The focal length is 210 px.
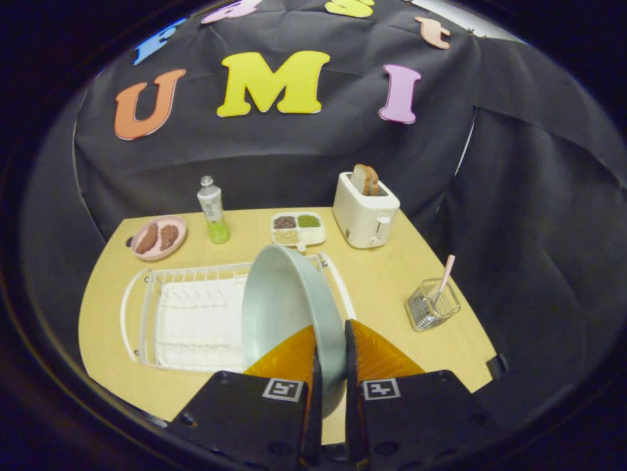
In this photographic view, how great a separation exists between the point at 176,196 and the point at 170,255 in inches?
12.33

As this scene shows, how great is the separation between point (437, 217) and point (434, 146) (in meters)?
0.460

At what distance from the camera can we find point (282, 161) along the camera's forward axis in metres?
0.714

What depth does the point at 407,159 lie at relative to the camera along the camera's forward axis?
78.2cm

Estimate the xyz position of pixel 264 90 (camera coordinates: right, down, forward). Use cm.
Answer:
(-17.9, -54.2, 51.3)

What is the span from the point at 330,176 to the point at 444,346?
0.745 m

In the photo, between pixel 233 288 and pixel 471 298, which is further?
pixel 471 298

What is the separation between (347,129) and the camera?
664 mm

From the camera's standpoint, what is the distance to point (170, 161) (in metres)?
0.595

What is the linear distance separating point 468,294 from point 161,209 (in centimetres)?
146.3

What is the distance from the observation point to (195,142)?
58.3 centimetres

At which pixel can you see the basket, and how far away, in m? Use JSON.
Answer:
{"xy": [432, 306], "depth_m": 0.346}

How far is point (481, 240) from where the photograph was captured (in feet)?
2.370

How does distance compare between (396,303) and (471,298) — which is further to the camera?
(471,298)

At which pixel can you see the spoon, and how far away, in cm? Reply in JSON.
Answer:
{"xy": [445, 275], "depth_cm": 36.6}

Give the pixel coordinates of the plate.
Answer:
[289, 301]

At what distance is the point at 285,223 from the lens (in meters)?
0.673

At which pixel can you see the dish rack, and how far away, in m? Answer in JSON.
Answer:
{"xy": [194, 320], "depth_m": 0.370}

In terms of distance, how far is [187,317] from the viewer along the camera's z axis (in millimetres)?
374

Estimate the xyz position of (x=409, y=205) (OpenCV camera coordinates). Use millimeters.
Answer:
(468, -175, 947)

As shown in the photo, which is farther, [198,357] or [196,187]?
[196,187]
